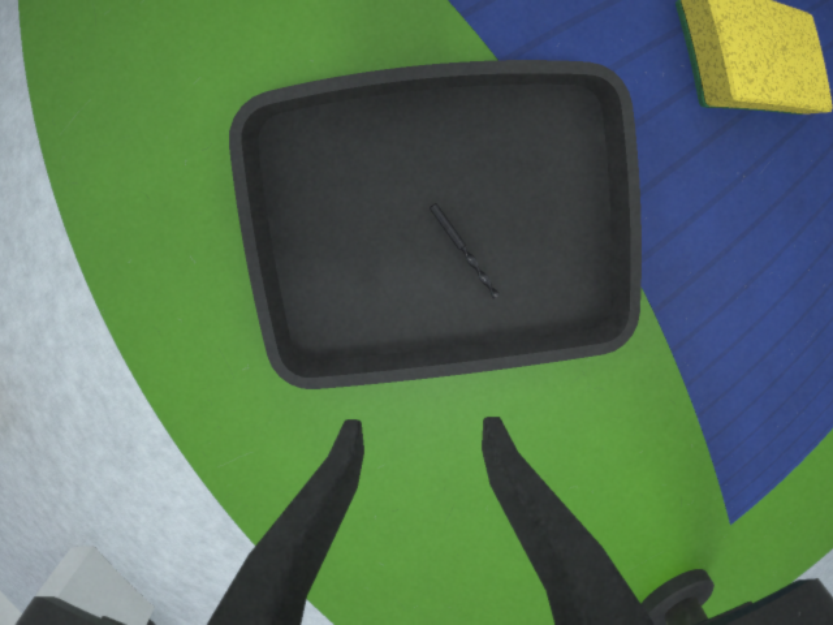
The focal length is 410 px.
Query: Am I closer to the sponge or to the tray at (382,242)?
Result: The tray.
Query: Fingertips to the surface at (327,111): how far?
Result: 15.8 centimetres.
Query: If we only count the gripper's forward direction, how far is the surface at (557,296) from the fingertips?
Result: 9.7 centimetres.
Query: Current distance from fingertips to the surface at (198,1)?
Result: 25.5 centimetres.
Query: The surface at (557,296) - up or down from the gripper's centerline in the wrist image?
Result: Up.
